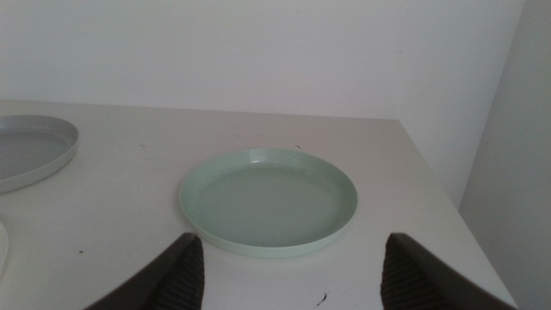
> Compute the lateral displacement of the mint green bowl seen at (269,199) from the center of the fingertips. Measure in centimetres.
left: 1.5 centimetres
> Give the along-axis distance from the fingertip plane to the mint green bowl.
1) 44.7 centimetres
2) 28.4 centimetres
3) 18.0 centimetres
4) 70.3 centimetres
2
